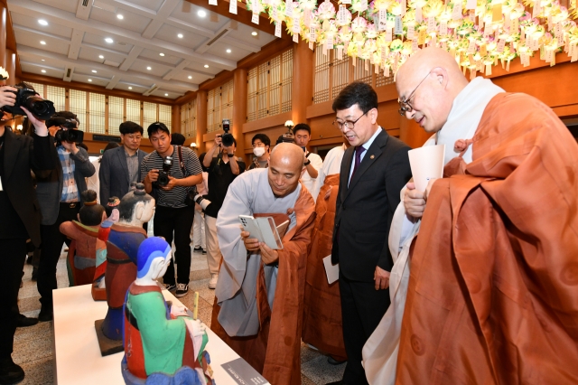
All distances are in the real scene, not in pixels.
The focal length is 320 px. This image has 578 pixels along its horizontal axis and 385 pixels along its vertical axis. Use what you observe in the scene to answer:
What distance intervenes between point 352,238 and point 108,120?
1311cm

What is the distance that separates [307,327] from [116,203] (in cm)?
143

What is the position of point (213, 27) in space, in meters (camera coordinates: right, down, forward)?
(-1.70, -3.71, 7.22)

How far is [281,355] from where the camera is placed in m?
1.44

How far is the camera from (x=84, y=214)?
2.02 meters

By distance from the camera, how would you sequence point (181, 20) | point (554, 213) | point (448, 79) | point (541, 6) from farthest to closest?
point (181, 20) > point (541, 6) > point (448, 79) > point (554, 213)

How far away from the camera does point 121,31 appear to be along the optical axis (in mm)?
7344

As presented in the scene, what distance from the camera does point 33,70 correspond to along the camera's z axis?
10031 millimetres

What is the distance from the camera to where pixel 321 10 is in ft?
12.0

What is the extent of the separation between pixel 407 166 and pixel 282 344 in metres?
0.98

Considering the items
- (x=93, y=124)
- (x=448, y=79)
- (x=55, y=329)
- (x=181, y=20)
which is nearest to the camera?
(x=448, y=79)

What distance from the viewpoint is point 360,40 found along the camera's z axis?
432 cm

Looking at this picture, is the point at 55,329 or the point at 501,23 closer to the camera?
the point at 55,329

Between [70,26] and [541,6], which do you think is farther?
[70,26]

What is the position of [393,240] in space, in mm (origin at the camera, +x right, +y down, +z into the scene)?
(412, 191, 1269)

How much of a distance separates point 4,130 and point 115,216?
0.73 m

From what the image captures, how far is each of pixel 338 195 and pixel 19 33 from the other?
9486 mm

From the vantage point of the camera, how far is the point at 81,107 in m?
11.6

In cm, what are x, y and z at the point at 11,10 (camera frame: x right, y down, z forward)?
(-547, -358, 632)

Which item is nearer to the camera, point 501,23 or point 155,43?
point 501,23

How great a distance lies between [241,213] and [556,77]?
4.52 meters

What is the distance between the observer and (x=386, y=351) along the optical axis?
1245mm

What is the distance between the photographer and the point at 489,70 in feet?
14.0
